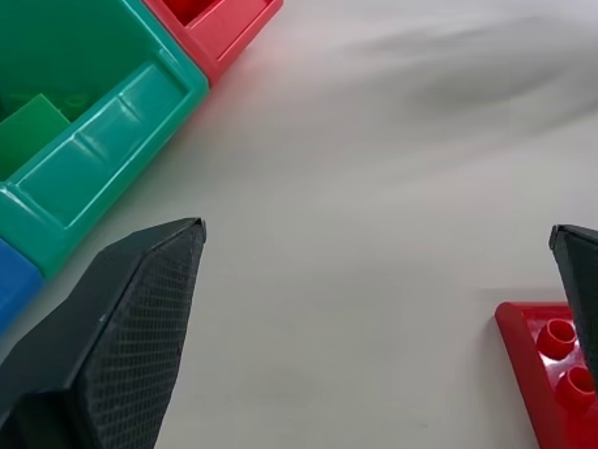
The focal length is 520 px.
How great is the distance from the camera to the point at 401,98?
282 millimetres

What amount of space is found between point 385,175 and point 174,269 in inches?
6.29

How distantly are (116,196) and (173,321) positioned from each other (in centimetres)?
11.3

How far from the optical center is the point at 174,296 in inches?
3.39

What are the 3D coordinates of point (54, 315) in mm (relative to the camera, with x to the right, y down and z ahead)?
(-31, 11, 68)

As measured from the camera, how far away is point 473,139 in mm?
254

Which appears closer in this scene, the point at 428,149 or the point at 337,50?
the point at 428,149

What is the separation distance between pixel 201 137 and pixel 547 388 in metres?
0.183

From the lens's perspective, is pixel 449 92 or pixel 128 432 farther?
pixel 449 92

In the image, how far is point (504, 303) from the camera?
0.172 meters

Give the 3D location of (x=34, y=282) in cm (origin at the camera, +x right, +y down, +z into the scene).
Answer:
(-7.6, 1.7, 15.4)

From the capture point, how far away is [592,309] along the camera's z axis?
8.4cm

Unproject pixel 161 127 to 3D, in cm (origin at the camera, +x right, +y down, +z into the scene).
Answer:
(-5.5, -3.9, 21.1)

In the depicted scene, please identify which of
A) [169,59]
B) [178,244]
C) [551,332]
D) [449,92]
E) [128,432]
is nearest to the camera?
[128,432]

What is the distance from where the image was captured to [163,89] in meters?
0.218

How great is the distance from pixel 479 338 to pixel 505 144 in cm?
12.0

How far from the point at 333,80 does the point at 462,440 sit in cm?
21.1

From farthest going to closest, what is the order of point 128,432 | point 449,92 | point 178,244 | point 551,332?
point 449,92, point 551,332, point 178,244, point 128,432

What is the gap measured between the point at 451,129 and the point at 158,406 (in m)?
0.221

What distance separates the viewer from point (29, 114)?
0.686 ft

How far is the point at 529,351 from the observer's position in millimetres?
155

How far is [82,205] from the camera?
0.174 m

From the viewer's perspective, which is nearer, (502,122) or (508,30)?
(502,122)
